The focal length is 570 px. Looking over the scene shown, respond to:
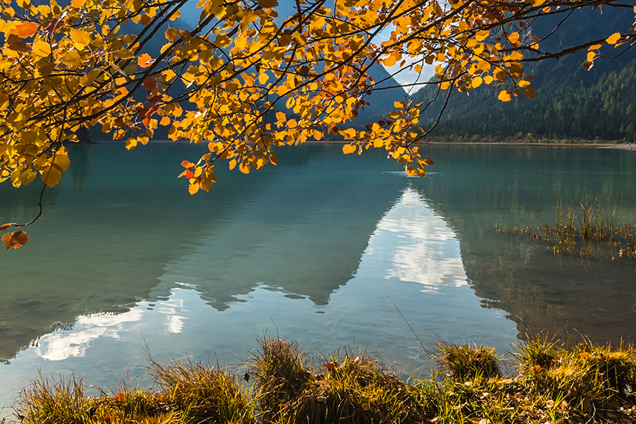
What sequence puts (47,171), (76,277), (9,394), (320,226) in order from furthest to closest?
1. (320,226)
2. (76,277)
3. (9,394)
4. (47,171)

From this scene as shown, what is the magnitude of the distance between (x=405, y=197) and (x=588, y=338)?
24.1 meters

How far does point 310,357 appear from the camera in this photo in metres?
8.93

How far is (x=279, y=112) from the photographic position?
4315 millimetres

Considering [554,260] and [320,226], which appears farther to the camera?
[320,226]

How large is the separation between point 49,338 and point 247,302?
171 inches

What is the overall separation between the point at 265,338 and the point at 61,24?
832cm

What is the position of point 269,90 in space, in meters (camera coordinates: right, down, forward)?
(-0.34, -0.83, 3.82)

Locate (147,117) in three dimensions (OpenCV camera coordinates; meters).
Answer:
(-0.97, -0.54, 3.11)

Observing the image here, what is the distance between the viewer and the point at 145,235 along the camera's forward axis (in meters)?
19.5

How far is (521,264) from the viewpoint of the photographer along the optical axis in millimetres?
18447

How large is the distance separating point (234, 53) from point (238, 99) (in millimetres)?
472

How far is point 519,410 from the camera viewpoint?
6298 millimetres

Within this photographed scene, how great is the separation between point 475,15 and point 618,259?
17299 millimetres

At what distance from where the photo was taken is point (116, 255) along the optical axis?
16201 millimetres

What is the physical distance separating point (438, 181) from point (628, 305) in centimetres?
3215

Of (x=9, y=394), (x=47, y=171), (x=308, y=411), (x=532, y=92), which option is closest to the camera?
(x=47, y=171)

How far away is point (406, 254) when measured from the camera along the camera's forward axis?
1895 cm

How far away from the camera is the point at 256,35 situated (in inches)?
128

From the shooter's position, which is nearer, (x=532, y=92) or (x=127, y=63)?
(x=127, y=63)

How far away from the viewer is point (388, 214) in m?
28.1

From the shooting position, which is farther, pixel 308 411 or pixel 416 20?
pixel 308 411

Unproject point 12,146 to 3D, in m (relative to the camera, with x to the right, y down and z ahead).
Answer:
(-1.19, -0.25, 2.01)
